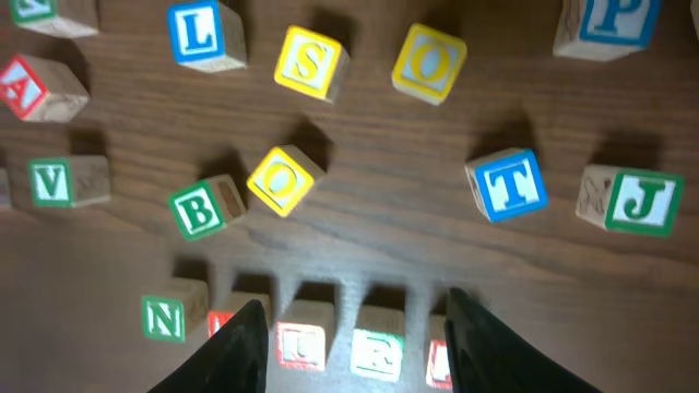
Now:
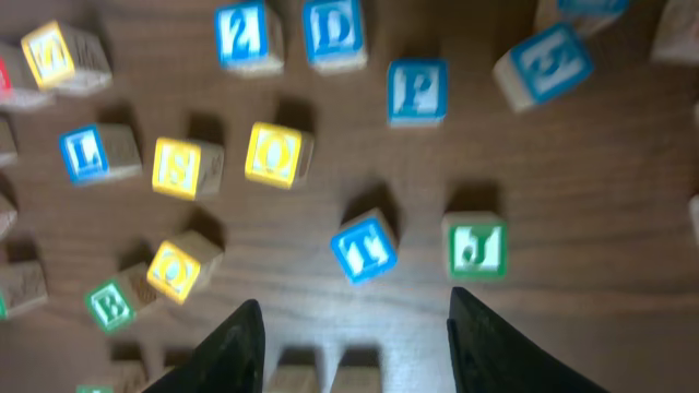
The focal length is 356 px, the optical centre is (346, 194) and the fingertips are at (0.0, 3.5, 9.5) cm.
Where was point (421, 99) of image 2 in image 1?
[621, 22]
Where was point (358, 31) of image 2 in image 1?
out of view
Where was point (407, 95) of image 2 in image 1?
[607, 15]
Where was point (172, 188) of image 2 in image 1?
[297, 85]
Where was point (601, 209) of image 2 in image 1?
out of view
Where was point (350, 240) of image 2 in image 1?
[496, 175]
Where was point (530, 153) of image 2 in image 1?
out of view
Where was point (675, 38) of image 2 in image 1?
out of view
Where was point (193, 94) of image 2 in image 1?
out of view
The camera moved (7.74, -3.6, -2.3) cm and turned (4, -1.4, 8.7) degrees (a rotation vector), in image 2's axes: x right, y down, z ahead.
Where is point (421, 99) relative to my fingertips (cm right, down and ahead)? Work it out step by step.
In image 1: (621, 22)
Lens distortion: small
Corrected for the turn = (621, 22) rotated by (-4, 1.4, -8.7) degrees = (598, 10)
Disparity in x = 598 - 421 = 177 px
Pixels from centre = 598 - 346 = 252 px
Depth = (focal length · move right - pixels from centre · move ahead) / disparity = (356 · 7.74 - 252 · (-2.3)) / 177 = (2755.44 - (-579.6)) / 177 = 3335.04 / 177 = 18.8 cm
Right of the camera = (x - centre x) · depth / focal length = (421 - 346) · 18.8 / 356 = 4.0 cm
Down from the camera = (y - centre y) · depth / focal length = (99 - 194) · 18.8 / 356 = -5.0 cm
From the fingertips = (right, down, depth) - fingertips = (4.0, -5.0, 18.8) - (0.0, 3.5, 9.5) = (4.0, -8.5, 9.3) cm
Between the fingers? no
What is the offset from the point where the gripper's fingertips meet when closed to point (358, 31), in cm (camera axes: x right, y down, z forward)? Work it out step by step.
In image 1: out of view, so can't triangulate
Estimated depth ≈ 18.5 cm
Right of the camera ≈ 0.7 cm
Down from the camera ≈ -8.6 cm
From the fingertips = (right, down, depth) - fingertips = (0.7, -8.6, 18.5) - (0.0, 3.5, 9.5) = (0.7, -12.1, 9.0) cm
Between the fingers? no
